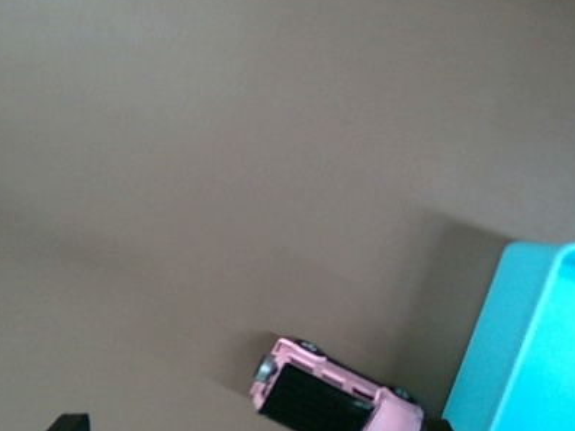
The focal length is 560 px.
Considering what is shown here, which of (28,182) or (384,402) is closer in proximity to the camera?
(384,402)

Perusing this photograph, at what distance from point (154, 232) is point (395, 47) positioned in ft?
0.736

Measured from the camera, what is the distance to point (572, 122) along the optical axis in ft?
1.359

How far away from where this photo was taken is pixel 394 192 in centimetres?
41.8

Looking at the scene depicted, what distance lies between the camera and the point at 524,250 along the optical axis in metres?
0.367

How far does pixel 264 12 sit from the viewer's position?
409mm

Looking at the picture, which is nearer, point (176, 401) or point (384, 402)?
point (384, 402)

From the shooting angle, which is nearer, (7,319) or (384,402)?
(384,402)

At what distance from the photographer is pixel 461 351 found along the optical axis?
42.6cm

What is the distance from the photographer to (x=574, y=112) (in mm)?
414

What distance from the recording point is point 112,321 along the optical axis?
0.425m

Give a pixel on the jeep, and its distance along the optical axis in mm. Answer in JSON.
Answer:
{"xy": [336, 402], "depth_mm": 381}

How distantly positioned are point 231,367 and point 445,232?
191 mm

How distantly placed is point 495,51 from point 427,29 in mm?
53

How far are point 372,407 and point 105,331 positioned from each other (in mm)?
206

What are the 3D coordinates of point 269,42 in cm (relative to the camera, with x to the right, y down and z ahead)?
(-1.3, -12.6, 41.1)

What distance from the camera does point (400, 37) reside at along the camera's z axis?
1.346 ft

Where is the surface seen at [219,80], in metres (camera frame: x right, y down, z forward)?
(-0.049, -0.098, 0.413)
